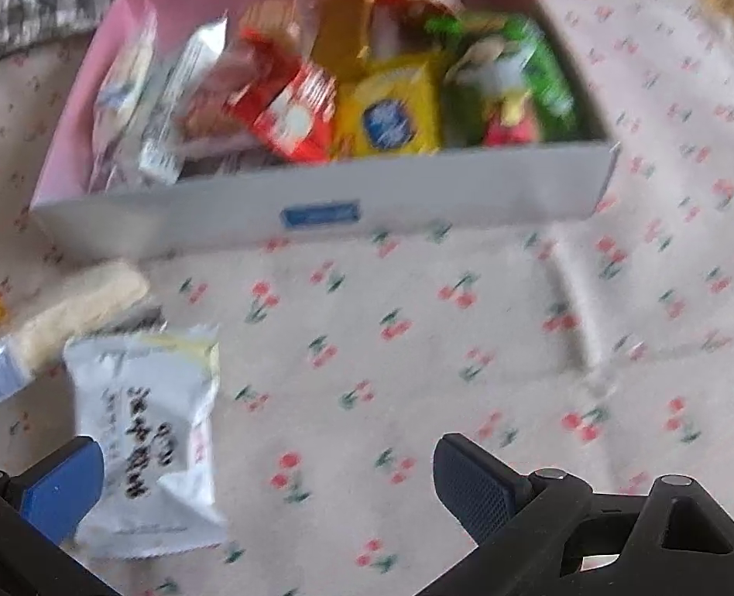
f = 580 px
From the camera's point of view, which is nearer: the point at [656, 262] or the point at [715, 0]? Reply in plain English.
The point at [656, 262], I think.
How far into the scene is the cherry-print cloth at [501, 327], counting from the camera? A rough figure will do. Reply in plain English.
About 9 inches from the camera.
distance from the point at [214, 357] to the cherry-print cloth at [501, 327]? A rough figure will do. Reply in plain English.
Around 4 inches, point to point.
How far is the point at [138, 351] from me, looking through this camera? A rough figure will do. Reply in plain English.
Its depth is about 8 inches.
Which is closer to where the photo was taken from, the point at [207, 62] or the point at [561, 59]? Reply in plain English.
It's the point at [561, 59].
What depth does the camera see the point at [278, 221] at? A rough figure will do. Reply in plain English.
Depth: 9 inches.
